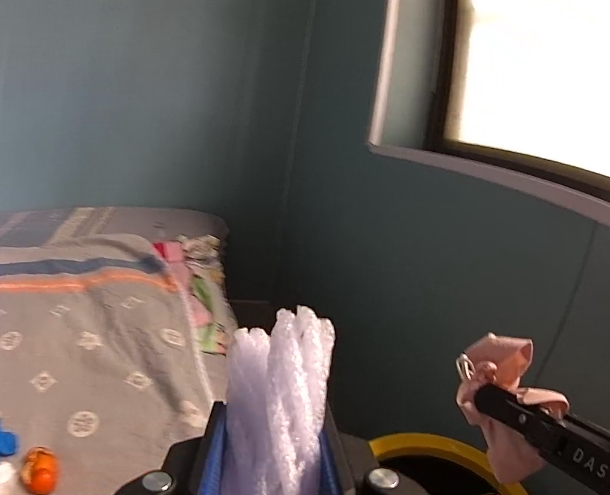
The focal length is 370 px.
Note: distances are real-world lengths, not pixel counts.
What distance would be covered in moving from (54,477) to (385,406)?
665 millimetres

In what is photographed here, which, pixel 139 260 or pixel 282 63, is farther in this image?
pixel 282 63

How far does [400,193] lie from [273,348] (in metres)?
0.729

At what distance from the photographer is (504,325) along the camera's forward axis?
1.534 feet

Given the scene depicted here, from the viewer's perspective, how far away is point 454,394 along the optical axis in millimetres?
543

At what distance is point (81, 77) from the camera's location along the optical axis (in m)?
1.329

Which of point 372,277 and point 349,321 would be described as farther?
point 349,321

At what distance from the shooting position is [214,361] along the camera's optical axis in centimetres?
58.7

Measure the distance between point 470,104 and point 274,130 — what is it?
1014 mm

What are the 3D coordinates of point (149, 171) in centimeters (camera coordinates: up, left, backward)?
(37.3, 69.2, -156.2)

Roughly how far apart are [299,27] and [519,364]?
5.758 ft

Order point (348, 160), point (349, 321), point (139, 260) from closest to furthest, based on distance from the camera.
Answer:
point (139, 260) < point (349, 321) < point (348, 160)

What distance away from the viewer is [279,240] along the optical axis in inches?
71.83

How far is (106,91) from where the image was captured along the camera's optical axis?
4.561 feet

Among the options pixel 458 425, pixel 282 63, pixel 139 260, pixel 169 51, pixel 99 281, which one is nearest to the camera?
pixel 458 425

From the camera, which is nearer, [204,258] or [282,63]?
[204,258]

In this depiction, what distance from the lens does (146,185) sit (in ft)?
5.175

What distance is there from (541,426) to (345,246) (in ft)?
3.045

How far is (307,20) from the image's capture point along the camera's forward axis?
1.525m

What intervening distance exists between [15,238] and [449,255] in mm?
1378

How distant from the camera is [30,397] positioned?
394mm

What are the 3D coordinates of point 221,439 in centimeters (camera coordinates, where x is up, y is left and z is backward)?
(-5.3, 2.3, -9.0)

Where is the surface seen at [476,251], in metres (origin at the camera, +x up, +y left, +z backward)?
(0.003, -0.274, -0.546)
